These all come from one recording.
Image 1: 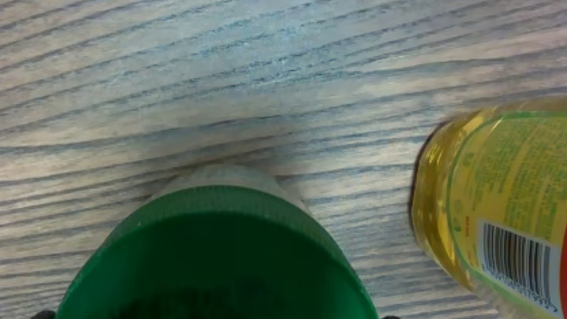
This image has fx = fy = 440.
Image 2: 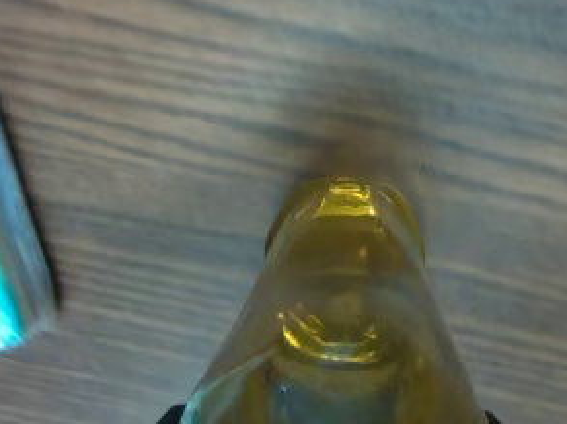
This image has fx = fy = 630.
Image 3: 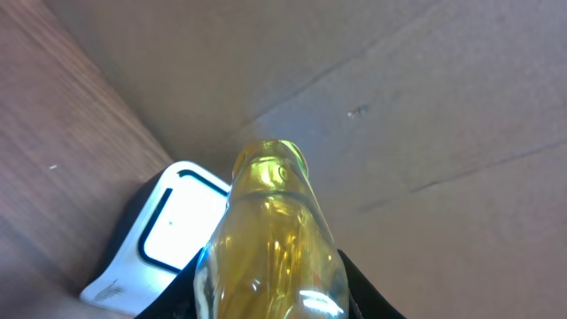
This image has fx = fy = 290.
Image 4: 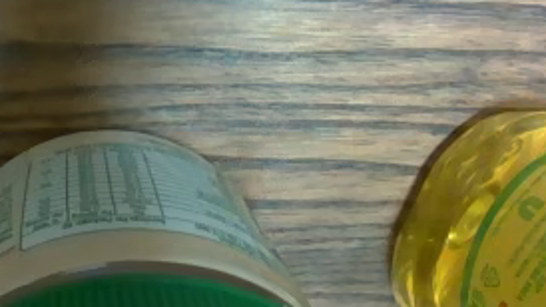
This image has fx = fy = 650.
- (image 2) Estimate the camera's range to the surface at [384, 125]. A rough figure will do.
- 19 cm
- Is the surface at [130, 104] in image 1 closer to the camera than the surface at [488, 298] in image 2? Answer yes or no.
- yes
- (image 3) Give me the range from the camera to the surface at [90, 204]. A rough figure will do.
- 27 cm
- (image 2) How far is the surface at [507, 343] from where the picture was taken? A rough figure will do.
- 19 cm
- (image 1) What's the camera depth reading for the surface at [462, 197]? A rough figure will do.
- 14 cm
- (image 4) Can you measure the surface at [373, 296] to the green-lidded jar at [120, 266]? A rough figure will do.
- 10 cm
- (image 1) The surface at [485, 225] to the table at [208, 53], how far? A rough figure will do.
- 10 cm
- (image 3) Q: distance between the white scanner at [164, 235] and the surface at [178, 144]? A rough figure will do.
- 16 cm
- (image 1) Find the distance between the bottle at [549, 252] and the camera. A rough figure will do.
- 10 cm
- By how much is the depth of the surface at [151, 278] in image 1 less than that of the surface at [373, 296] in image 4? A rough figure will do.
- 9 cm
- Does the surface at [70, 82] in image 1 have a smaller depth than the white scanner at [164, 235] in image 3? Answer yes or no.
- yes
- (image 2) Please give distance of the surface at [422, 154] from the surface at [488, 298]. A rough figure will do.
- 5 cm
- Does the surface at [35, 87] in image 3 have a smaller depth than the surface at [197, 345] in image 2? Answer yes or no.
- no
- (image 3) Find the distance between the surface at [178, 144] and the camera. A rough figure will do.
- 37 cm
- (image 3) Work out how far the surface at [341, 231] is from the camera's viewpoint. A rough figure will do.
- 34 cm
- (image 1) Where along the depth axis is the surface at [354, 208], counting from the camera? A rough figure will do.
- 17 cm
